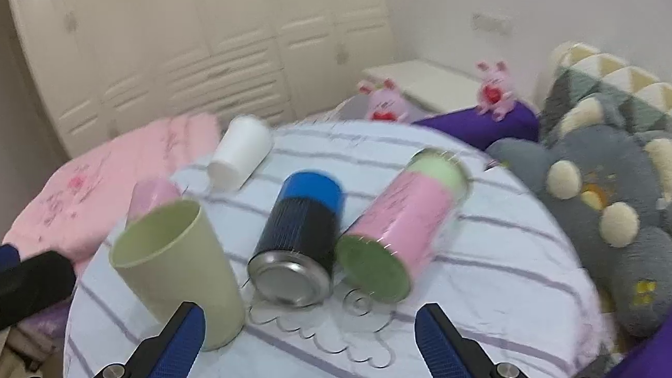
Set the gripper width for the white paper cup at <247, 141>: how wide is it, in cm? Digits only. 5.8
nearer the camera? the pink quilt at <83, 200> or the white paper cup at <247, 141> white paper cup
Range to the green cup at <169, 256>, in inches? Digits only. 6.9
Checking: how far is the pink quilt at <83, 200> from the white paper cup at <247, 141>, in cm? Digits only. 85.2
